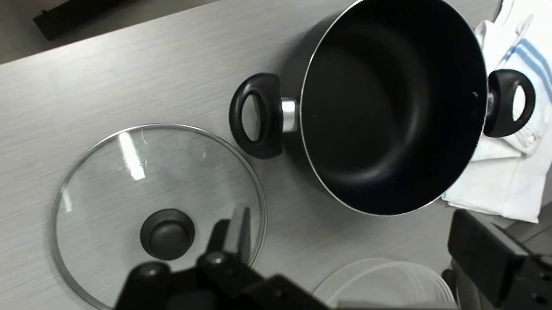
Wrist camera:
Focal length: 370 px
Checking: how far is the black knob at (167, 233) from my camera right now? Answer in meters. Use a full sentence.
From the lens, the black knob at (167, 233) is about 0.415 m away.
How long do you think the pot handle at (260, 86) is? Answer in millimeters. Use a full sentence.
The longest side of the pot handle at (260, 86) is approximately 76 mm.
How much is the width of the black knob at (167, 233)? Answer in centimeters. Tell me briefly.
Edge to edge, the black knob at (167, 233) spans 5.9 cm.
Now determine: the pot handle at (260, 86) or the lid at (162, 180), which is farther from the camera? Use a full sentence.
Between the lid at (162, 180) and the pot handle at (260, 86), the one that lies farther from the camera is the lid.
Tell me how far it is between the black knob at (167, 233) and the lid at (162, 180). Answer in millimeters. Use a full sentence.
Taking depth into account, the black knob at (167, 233) and the lid at (162, 180) are 63 mm apart.
